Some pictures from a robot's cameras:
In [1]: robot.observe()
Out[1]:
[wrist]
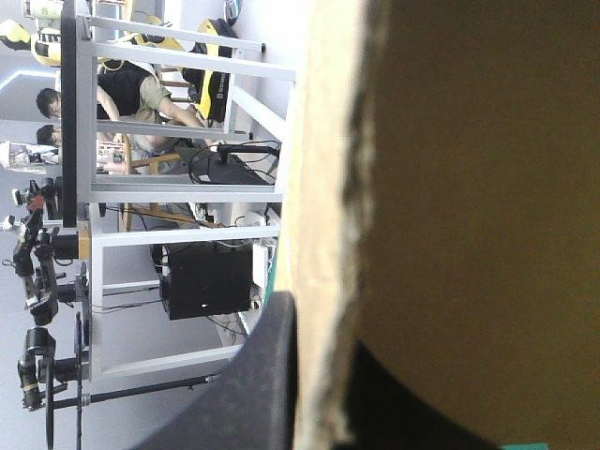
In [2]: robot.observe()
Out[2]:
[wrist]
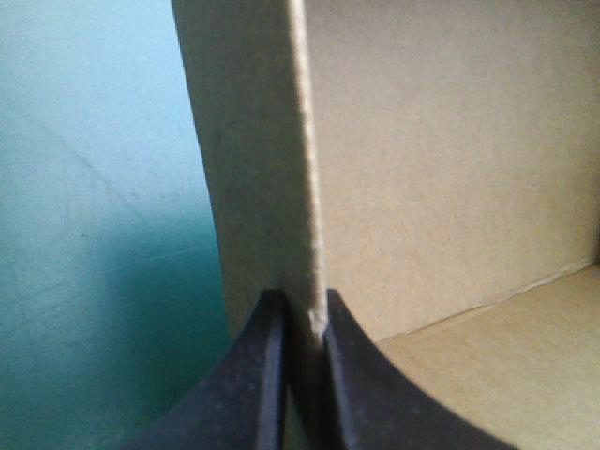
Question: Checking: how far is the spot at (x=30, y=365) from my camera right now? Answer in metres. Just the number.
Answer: 0.265

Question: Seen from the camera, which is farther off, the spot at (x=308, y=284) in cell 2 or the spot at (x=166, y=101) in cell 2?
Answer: spot at (x=166, y=101) in cell 2

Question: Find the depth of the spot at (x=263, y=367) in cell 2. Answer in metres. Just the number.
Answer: 0.081

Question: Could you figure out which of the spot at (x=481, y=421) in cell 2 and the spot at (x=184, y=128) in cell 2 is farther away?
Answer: spot at (x=184, y=128) in cell 2

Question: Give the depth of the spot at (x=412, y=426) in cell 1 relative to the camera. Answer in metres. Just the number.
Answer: 0.062

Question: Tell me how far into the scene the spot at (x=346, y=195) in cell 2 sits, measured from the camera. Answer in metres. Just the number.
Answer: 0.191

